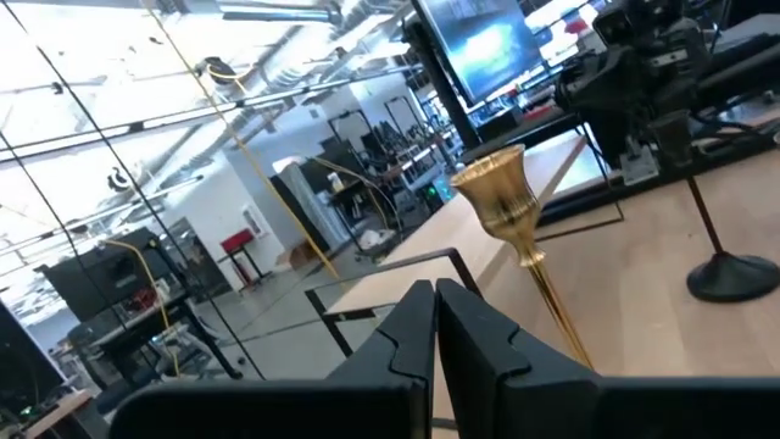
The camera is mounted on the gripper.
Q1. Tell me if the tool tip is pointed at the slim gold holder at <491, 183> with no more than 21mm of miss.
a. Yes
b. No
A1. b

Q2. What side-to-side motion aligns the claw with the black holder at <733, 278>?
a. left by 297mm
b. right by 297mm
A2. b

Q3. Teleop check — nudging the hand 100mm forward, would it still be short of the slim gold holder at <491, 183>?
a. Yes
b. No
A3. b

Q4. Along the gripper's axis, how far is the black holder at <733, 278> ahead of the jaws?
a. 440mm
b. 220mm
A4. b

